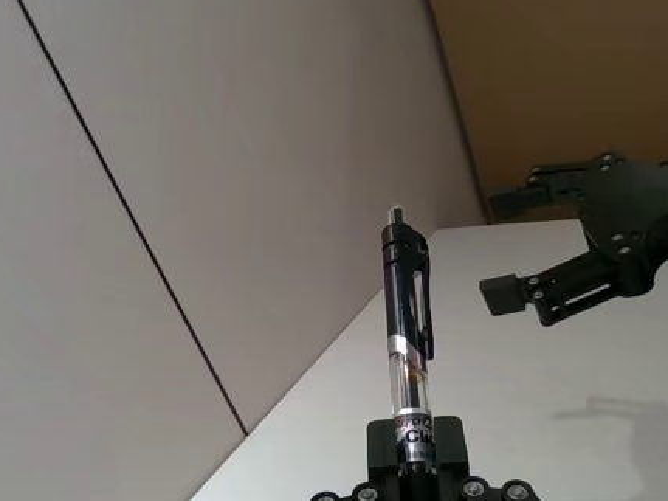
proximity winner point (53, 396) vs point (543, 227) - Point (53, 396)
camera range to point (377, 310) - 72.9 cm
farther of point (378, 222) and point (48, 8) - Point (378, 222)
